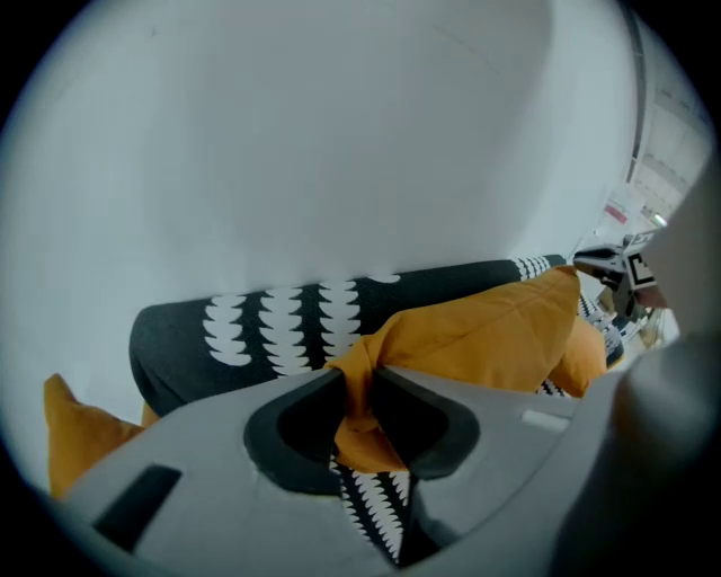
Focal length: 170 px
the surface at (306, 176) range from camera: 12.4 cm
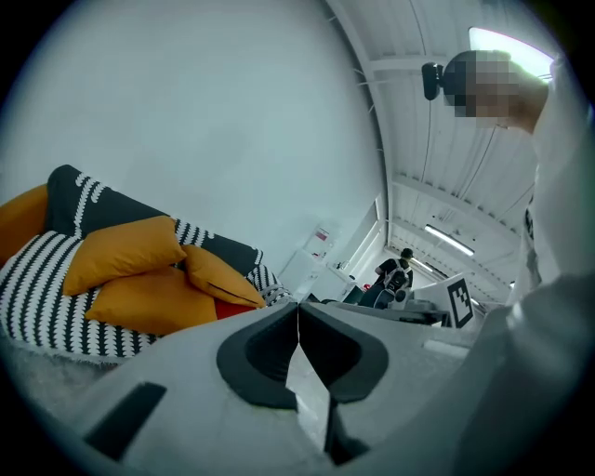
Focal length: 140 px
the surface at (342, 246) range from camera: 248.8 cm
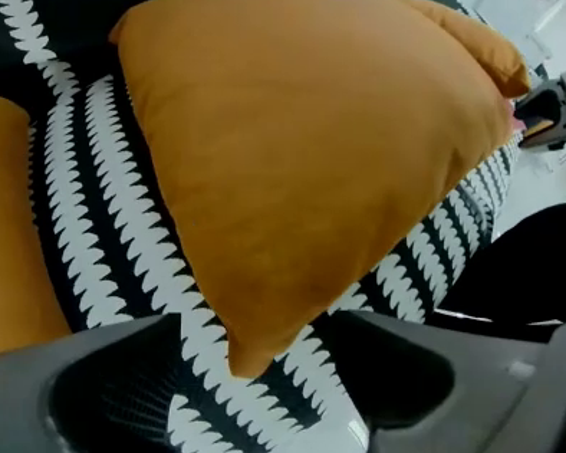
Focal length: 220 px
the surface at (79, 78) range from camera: 20.1 cm
